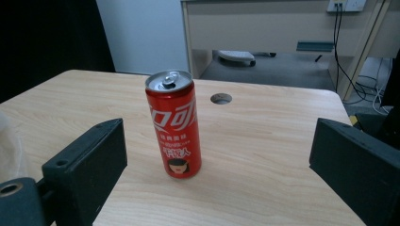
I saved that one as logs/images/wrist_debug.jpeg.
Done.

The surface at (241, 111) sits 0.424 m from the camera.
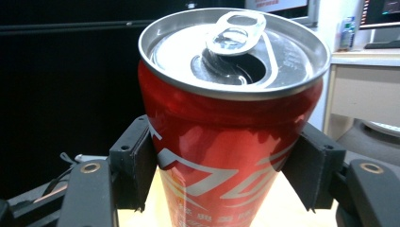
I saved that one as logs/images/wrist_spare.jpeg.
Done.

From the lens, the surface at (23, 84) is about 0.702 m away.
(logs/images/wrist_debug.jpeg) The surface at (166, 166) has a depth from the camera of 0.287 m.
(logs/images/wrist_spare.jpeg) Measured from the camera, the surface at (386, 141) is 1.599 m away.
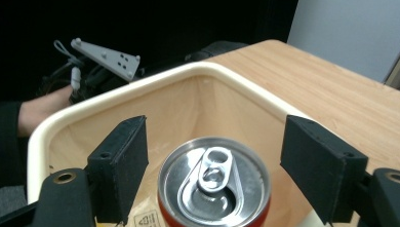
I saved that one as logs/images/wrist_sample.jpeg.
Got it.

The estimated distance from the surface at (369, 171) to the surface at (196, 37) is 1.143 m.
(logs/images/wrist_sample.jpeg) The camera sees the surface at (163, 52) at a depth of 1.197 m.
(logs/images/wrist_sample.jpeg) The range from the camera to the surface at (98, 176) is 0.067 m.
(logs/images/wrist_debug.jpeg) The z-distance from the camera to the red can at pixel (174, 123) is 0.234 m.
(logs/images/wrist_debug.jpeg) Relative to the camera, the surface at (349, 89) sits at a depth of 1.396 m.
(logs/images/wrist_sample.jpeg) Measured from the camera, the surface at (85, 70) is 0.267 m away.
